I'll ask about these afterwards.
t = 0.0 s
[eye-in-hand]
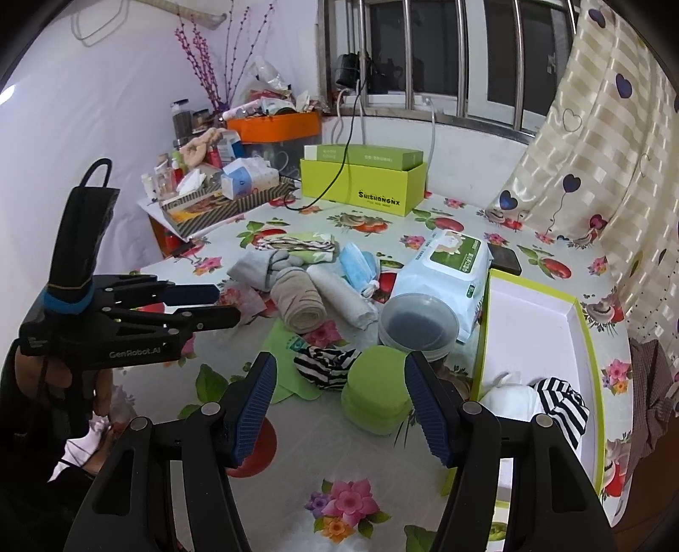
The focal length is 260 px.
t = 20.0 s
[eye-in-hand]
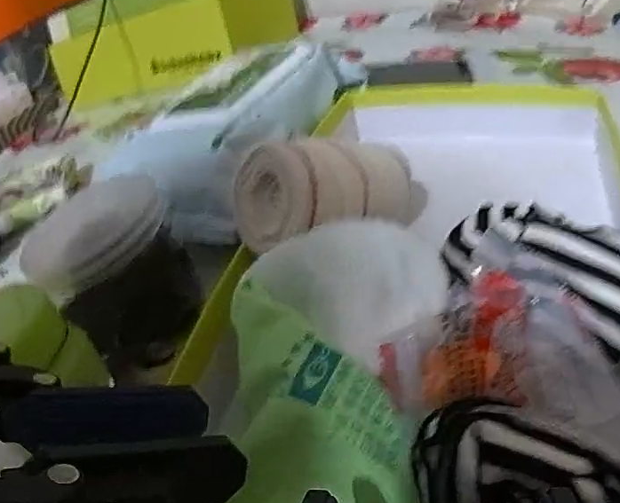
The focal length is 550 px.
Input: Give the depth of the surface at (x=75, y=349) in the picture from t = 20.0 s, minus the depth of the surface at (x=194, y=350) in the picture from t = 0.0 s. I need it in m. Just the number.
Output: -0.065
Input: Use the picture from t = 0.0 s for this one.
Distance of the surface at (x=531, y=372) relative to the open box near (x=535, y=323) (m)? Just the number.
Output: 0.085
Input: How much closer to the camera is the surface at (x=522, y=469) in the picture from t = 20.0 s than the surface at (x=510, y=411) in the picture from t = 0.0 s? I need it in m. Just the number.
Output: 0.032
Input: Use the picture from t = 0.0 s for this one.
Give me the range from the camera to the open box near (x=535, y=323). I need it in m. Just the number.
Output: 0.270
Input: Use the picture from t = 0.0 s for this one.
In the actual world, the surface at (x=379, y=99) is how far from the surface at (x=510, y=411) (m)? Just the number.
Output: 0.755
